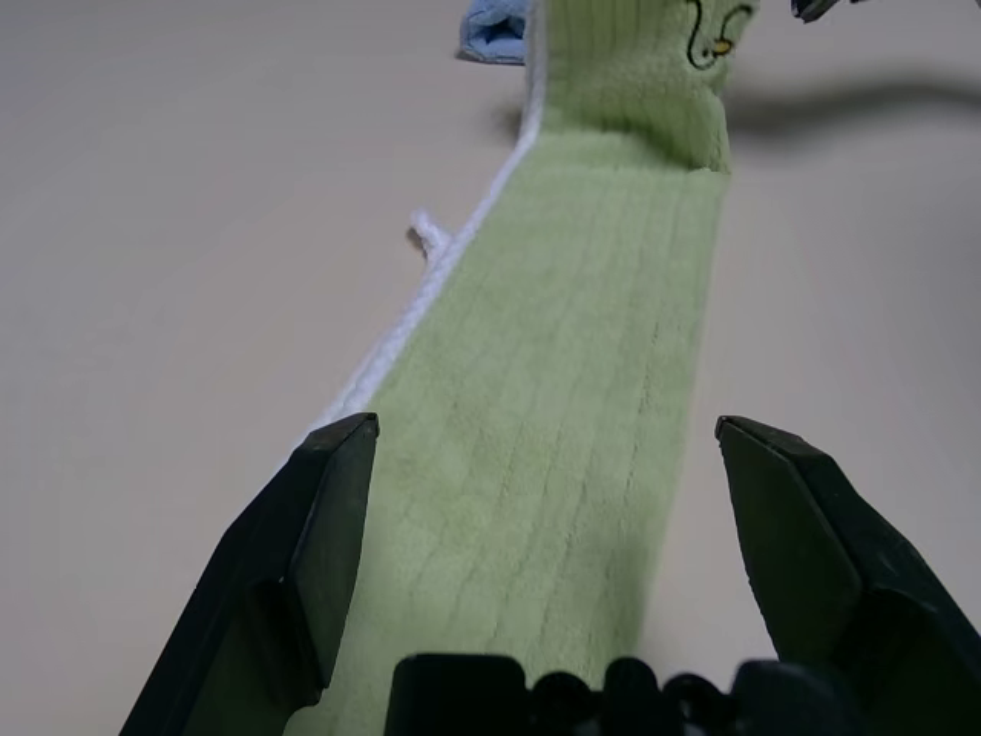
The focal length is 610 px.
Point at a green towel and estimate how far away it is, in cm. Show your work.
Location: (529, 405)
Edges: (381, 346), (689, 397)
Apparent span = sqrt((689 - 381)^2 + (397 - 346)^2) = 312 px
Real span ≈ 13.1 cm
Distance from the camera = focal length * real span / apparent span = 610 * 13.1 / 312 = 25.6 cm
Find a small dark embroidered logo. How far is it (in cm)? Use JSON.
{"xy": [707, 46], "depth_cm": 32.3}
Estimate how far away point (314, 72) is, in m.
0.499
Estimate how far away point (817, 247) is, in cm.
30.1
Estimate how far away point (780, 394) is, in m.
0.238
